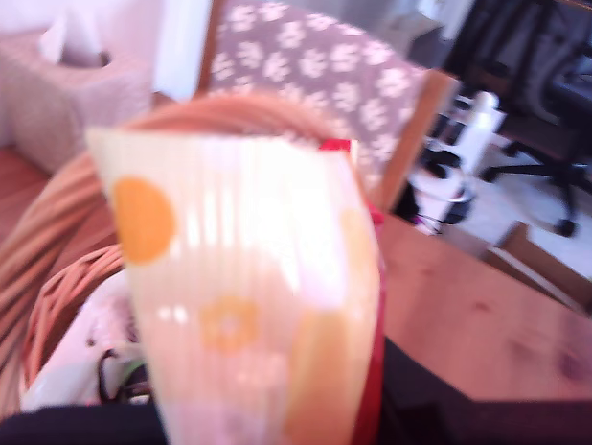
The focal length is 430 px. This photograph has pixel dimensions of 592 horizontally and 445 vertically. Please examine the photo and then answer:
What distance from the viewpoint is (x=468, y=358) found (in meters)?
0.41

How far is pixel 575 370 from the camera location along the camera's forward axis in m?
0.42

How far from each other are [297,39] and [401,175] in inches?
8.33

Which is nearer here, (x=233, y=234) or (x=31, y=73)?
(x=233, y=234)

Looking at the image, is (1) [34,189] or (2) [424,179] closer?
(1) [34,189]

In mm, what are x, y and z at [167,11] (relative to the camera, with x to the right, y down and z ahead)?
(-179, -292, 609)

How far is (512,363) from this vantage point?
414 mm

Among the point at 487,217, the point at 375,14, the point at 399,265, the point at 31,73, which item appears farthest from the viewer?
the point at 487,217

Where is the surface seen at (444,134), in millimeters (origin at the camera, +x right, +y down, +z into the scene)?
(538, -317, 1568)

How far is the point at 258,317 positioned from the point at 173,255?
0.051 feet

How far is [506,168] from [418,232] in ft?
6.72

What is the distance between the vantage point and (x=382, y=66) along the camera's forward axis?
0.50 meters

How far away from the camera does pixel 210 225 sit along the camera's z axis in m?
0.07

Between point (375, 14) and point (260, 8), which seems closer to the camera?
point (260, 8)

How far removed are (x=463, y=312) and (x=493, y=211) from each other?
1747 mm

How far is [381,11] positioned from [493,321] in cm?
113.7

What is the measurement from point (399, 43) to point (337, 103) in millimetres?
935

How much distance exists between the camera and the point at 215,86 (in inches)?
23.99

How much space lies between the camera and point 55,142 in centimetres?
43.5

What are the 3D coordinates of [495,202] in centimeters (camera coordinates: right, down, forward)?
(96.1, -9.4, 208.8)

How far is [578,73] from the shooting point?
210.9cm

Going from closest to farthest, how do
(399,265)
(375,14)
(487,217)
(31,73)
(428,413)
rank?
(428,413) → (31,73) → (399,265) → (375,14) → (487,217)

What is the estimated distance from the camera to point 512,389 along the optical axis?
1.284 feet
